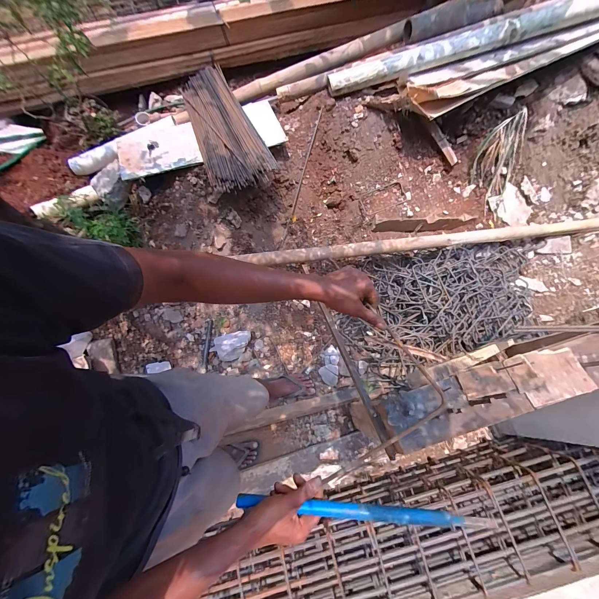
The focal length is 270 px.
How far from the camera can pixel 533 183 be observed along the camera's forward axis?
1687 millimetres

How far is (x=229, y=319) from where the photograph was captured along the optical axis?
1.505m

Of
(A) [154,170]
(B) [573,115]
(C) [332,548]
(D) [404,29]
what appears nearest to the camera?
(C) [332,548]

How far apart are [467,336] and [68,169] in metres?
2.411

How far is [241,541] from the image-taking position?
1.362 ft

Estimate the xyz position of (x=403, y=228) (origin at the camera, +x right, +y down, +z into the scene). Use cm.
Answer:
(60.1, -40.8, 158.0)

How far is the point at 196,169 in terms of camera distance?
131.4cm

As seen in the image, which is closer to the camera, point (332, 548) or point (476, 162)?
point (332, 548)

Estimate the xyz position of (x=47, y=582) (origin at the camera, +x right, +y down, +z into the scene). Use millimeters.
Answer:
(-190, 214, 207)

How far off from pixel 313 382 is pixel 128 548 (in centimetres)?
110.4

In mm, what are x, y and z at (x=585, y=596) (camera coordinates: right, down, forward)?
(815, 847, 782)

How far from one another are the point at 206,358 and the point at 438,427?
120.5 centimetres

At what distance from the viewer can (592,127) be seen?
167.0 centimetres

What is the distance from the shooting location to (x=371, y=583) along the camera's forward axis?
0.849 metres

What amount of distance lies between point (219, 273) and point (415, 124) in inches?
62.13

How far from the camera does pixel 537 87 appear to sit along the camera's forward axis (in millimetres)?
1522

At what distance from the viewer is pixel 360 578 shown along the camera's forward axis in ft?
2.838

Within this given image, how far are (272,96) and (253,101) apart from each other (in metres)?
0.122

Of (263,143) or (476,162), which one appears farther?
(476,162)

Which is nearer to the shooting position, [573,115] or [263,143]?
[263,143]

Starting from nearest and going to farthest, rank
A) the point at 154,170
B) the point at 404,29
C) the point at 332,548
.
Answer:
1. the point at 332,548
2. the point at 154,170
3. the point at 404,29

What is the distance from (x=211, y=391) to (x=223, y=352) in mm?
747

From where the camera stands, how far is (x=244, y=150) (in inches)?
52.42
